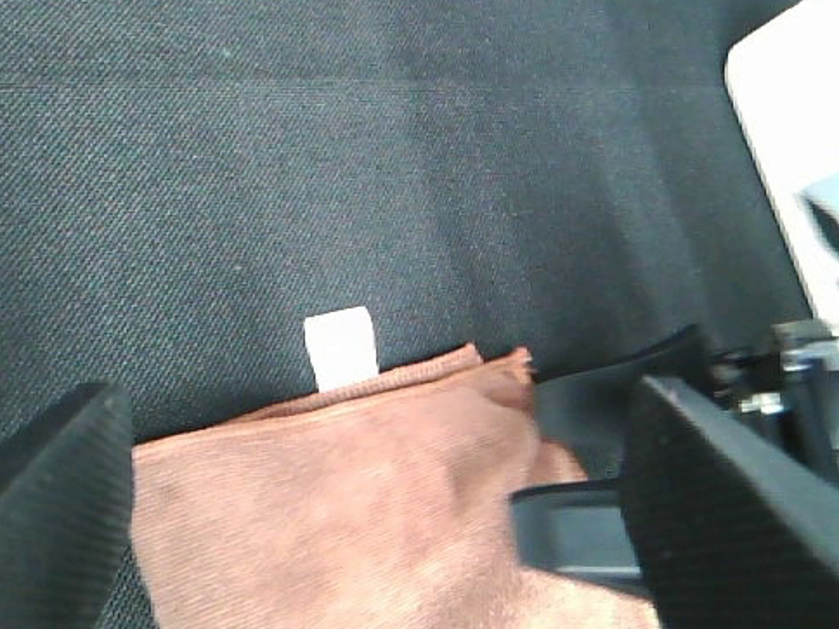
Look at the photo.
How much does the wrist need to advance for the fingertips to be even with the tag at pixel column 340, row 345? Close to 17.9cm.
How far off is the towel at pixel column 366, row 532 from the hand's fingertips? 19.7cm in a straight line.
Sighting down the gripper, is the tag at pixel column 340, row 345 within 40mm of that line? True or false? False.
